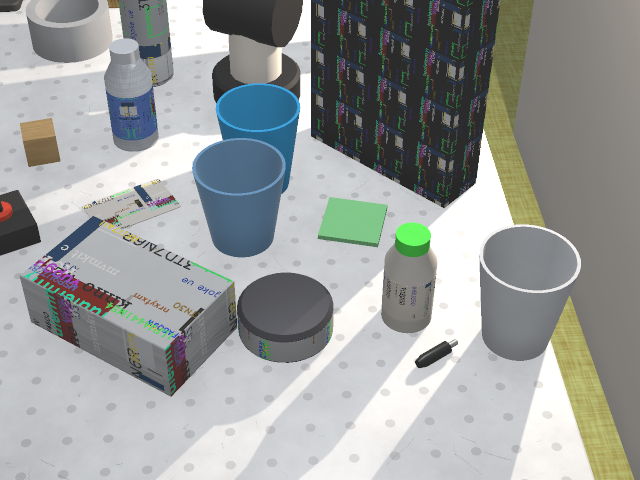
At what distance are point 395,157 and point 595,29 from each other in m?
0.91

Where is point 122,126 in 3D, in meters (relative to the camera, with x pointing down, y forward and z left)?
(-0.121, 1.131, 0.210)

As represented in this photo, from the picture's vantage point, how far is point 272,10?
1106mm

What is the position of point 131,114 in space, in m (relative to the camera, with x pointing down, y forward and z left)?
(-0.132, 1.119, 0.198)

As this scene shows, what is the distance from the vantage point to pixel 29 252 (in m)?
1.03

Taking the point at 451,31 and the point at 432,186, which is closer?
the point at 451,31

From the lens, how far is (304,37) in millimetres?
1329

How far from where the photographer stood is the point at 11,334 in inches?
37.42

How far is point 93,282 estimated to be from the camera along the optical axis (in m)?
0.92

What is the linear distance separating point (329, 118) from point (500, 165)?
1318 millimetres

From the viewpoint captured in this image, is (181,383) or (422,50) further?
(422,50)

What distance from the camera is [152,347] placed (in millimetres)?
867

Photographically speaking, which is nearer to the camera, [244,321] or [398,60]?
[244,321]

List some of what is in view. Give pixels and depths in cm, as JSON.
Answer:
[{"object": "bottle", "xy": [409, 280], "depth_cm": 91.1}]

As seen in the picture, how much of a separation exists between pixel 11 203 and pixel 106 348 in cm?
22.0

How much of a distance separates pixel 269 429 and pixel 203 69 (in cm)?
54.6

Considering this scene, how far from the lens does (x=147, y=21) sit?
1.18 metres

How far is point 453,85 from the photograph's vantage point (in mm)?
988
